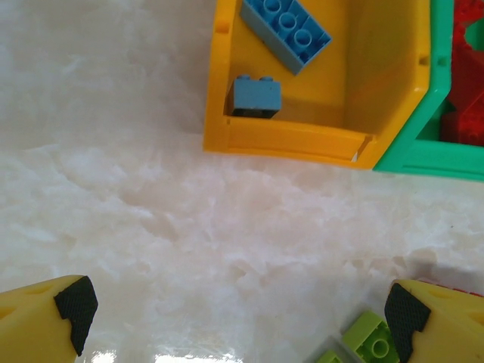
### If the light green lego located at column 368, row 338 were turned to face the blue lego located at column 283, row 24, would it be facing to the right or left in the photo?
left

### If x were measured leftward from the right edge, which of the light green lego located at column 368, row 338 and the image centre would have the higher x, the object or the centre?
the centre

